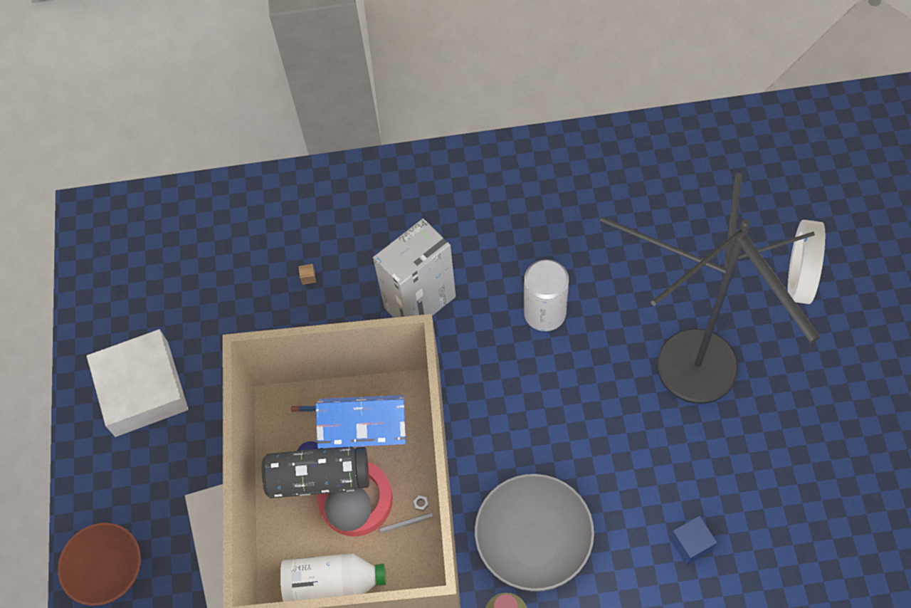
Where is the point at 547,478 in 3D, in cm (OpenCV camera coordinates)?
(13.1, 24.7, 169.9)

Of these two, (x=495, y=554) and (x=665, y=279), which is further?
(x=665, y=279)

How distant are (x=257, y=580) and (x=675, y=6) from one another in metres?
2.210

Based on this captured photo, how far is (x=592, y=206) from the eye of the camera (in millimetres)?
1975

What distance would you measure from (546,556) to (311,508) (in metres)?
0.352

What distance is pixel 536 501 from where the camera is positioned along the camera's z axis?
68.44 inches

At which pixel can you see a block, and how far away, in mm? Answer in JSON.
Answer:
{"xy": [692, 540], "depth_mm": 1678}

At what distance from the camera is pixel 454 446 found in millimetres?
1802

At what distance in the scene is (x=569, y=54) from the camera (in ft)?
10.734

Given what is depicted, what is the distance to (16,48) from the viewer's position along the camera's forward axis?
11.057 feet

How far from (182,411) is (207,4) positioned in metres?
1.887

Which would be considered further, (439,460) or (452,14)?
(452,14)

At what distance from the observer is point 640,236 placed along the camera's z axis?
158.4 cm

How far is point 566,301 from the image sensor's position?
5.994 feet

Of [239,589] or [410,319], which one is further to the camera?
[410,319]

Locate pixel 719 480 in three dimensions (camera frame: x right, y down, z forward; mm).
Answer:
(388, 260, 1760)

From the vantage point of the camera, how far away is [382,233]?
197.1cm

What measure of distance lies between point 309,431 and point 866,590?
0.837 m
